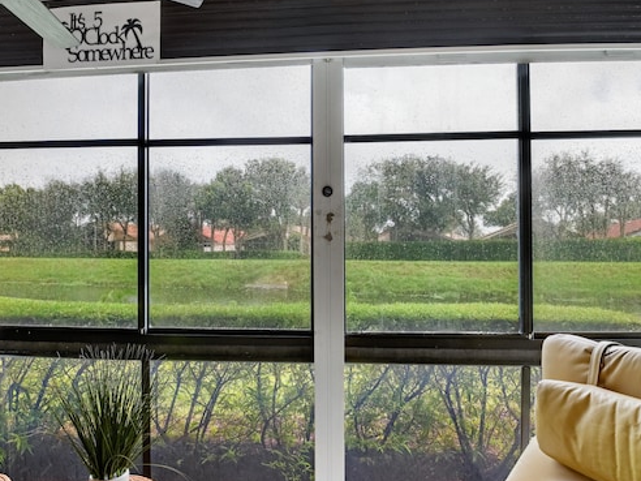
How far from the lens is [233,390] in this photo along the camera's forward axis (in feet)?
5.95

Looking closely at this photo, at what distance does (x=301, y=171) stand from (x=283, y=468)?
142 centimetres

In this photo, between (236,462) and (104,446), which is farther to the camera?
(236,462)

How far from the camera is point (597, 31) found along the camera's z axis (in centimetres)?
155

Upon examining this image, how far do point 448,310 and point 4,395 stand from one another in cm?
224

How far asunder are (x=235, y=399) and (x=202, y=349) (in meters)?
0.29

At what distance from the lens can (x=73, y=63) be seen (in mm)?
1769

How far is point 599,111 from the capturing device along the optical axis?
5.49 feet

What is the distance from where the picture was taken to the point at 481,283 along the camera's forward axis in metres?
1.71

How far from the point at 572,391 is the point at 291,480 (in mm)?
1293

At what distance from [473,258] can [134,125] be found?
5.75 ft

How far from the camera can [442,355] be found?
170 cm

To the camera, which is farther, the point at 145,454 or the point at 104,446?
the point at 145,454

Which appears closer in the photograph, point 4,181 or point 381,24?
point 381,24

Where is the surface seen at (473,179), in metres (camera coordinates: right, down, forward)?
(0.71, -0.28, 1.71)

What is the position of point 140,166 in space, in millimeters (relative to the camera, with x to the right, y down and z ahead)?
(-878, -361, 1850)

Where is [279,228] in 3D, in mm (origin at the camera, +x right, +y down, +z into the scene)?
(-195, -56, 1797)

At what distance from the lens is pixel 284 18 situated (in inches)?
66.4

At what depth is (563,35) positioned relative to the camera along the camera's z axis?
1.56 metres

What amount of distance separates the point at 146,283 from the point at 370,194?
1.16 metres

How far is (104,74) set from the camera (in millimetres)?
1848
